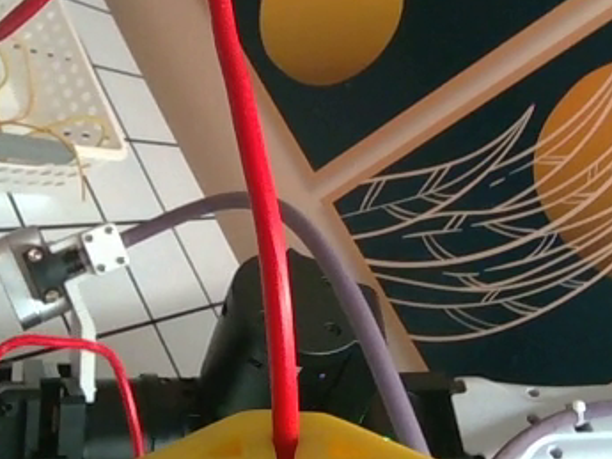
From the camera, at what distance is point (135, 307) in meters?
0.608

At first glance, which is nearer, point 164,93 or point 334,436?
point 334,436

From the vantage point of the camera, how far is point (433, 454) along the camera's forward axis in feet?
1.116

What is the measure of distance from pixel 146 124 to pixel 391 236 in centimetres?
30.6

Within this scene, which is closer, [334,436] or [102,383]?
[334,436]

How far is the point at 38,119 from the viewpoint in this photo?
60.7 cm

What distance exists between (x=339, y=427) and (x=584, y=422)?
0.967 ft

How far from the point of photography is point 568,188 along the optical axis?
72.6 cm

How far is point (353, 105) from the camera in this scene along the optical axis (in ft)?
2.657

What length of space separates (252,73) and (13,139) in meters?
0.441

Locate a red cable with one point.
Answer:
(238, 64)

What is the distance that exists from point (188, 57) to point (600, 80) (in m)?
0.485

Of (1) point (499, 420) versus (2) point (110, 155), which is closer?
(1) point (499, 420)

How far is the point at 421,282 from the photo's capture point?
2.597 feet

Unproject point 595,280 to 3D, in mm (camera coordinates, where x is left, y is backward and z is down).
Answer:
(-289, -722, 51)

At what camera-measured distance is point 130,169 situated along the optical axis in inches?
28.18

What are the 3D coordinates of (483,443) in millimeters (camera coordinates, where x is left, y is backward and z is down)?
(-84, -342, 101)

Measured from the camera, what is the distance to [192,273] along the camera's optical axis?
712mm
